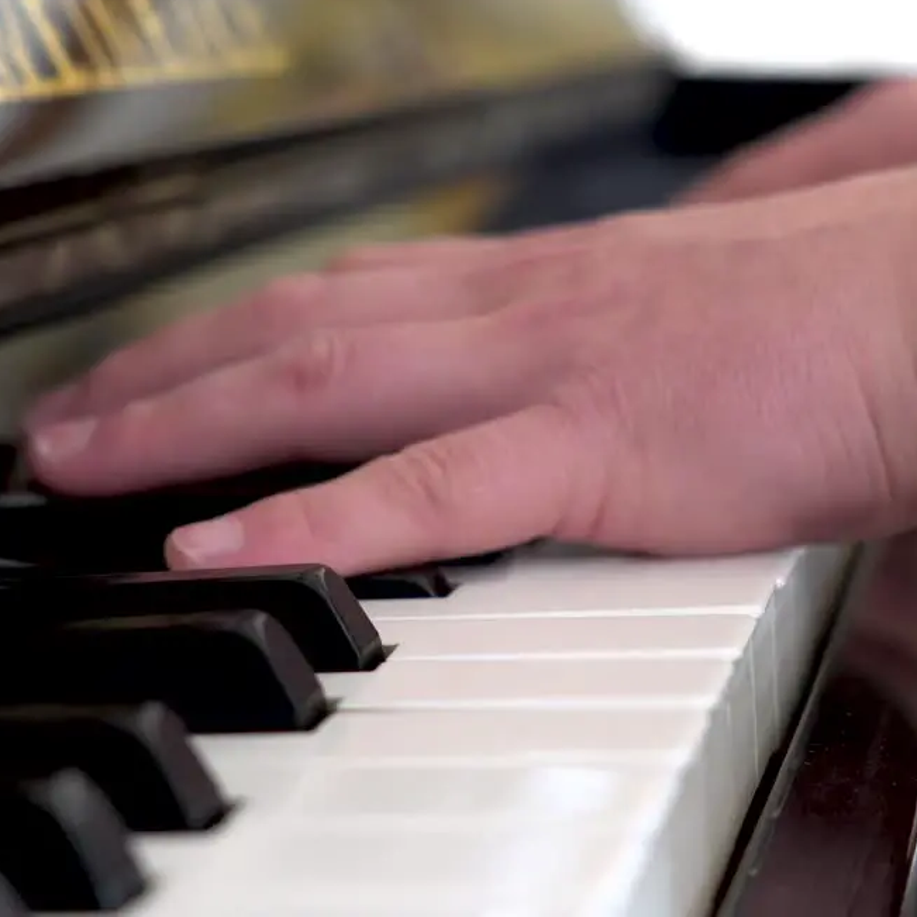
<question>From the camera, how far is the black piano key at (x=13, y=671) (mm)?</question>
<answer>Its depth is about 313 millimeters.</answer>
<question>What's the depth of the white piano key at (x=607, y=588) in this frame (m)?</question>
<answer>I'd say 0.357 meters.</answer>
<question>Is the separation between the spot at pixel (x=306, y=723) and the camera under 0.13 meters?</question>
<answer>No.</answer>
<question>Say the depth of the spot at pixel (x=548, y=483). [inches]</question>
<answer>Depth: 14.5 inches.</answer>
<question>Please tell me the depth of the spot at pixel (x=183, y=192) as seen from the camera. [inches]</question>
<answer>Around 17.1 inches.</answer>
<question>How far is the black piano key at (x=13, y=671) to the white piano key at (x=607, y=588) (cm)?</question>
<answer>8.5 centimeters or so.</answer>
